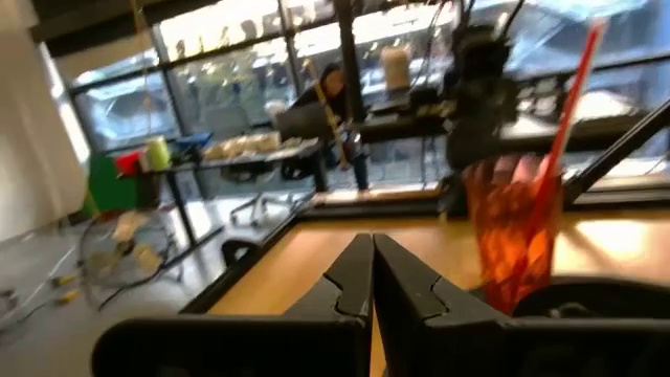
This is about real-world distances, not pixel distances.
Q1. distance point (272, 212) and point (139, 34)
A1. About 234.5 cm

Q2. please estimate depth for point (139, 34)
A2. About 346.8 cm

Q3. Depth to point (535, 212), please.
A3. About 31.1 cm

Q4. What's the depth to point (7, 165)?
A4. About 337.2 cm

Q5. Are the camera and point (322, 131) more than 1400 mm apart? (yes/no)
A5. Yes

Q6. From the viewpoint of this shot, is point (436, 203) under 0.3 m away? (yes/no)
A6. No

